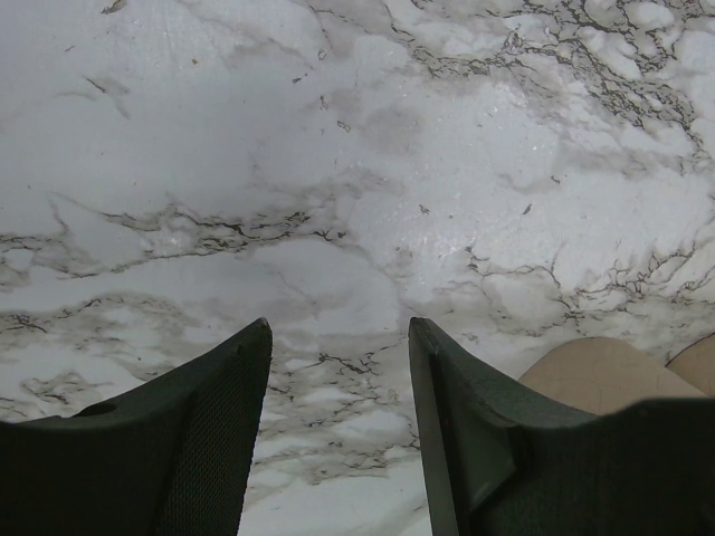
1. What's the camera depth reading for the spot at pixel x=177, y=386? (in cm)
8.7
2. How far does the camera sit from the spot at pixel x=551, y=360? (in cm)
25.5
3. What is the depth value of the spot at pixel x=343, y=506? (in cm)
27.0
